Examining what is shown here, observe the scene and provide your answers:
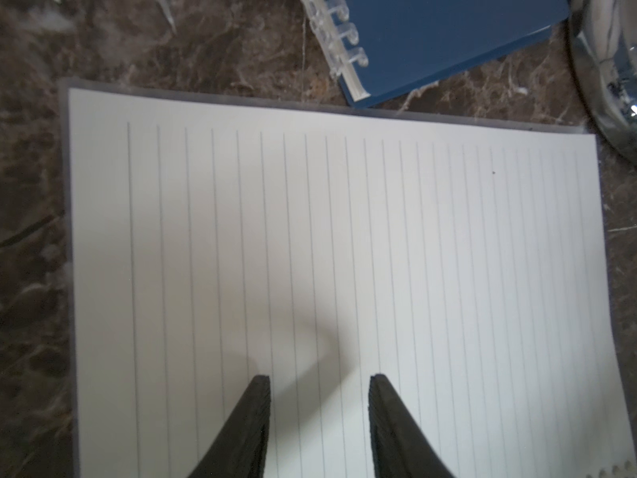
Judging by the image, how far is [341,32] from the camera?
0.11 metres

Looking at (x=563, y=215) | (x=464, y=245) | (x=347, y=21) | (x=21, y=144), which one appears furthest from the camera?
(x=563, y=215)

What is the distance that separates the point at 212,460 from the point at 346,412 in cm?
6.5

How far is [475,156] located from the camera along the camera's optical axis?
139 mm

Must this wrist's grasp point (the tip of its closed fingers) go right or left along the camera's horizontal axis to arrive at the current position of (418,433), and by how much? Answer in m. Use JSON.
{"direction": "right", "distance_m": 0.025}

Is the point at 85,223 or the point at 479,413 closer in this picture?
the point at 85,223

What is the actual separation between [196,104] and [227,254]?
0.06m

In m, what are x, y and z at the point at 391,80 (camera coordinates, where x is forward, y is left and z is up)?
(0.118, -0.032, 0.066)

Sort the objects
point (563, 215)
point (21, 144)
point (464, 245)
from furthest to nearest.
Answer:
point (563, 215) > point (464, 245) > point (21, 144)

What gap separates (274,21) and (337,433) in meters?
0.16

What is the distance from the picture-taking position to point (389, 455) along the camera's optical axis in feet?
0.24

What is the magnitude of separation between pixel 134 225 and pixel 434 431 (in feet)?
0.49

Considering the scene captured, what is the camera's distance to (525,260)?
144 millimetres

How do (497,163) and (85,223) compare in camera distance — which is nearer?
(85,223)

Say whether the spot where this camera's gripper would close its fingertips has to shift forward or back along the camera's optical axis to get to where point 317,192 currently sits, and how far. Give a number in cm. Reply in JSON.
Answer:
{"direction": "forward", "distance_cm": 1.9}

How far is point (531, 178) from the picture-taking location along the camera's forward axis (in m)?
0.15

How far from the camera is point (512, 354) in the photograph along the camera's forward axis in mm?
138

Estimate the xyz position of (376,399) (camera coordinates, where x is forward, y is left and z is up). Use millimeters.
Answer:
(85, -18, -47)

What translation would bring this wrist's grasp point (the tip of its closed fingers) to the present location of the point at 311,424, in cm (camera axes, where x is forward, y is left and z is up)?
(1.2, 0.3, -2.0)

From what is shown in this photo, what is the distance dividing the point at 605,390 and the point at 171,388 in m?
0.23

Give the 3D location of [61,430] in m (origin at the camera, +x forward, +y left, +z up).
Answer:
(0.086, 0.082, -0.057)

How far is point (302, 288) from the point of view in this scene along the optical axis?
4.33 inches

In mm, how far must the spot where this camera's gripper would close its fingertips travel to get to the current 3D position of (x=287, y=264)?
45

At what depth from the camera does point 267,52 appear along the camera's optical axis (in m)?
0.11

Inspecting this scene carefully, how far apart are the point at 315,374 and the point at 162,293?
0.07 metres

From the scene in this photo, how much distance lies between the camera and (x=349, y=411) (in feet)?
0.37
